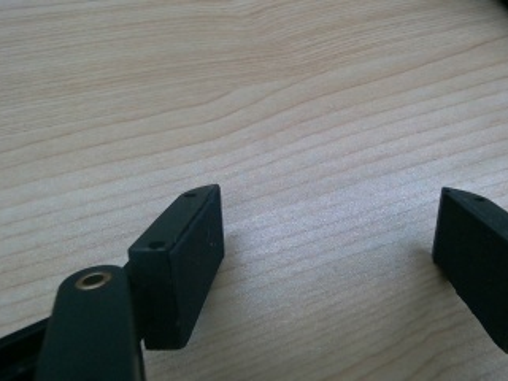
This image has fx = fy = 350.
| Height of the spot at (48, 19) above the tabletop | 0.000 m |
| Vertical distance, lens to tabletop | 0.104 m |
